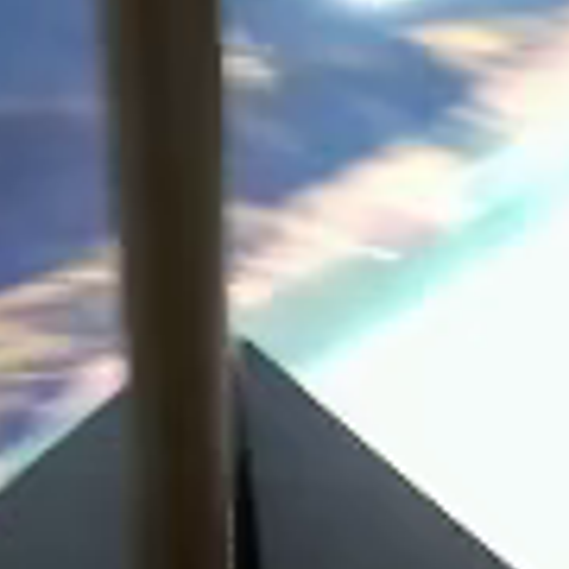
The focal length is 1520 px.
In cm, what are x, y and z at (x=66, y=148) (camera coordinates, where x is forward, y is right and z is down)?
(49.2, -7.1, -4.4)

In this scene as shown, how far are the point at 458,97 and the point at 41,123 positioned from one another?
139 millimetres

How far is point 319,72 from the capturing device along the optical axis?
51.7cm

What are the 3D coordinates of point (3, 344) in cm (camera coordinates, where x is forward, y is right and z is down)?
(49.2, -9.1, 2.0)

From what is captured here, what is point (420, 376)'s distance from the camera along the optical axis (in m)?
0.50

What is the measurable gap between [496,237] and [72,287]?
139 mm

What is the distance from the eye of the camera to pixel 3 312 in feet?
1.61

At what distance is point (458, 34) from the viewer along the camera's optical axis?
51.0cm

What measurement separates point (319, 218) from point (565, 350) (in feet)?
0.30

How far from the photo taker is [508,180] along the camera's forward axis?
50.3 centimetres

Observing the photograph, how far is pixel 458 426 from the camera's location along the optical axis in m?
0.50

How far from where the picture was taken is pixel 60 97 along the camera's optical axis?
492 mm

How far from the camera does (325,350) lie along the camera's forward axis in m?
0.51

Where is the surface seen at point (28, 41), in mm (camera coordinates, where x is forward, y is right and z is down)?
(493, -84, -80)

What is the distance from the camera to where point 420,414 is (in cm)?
50.2

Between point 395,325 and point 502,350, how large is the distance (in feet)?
0.12
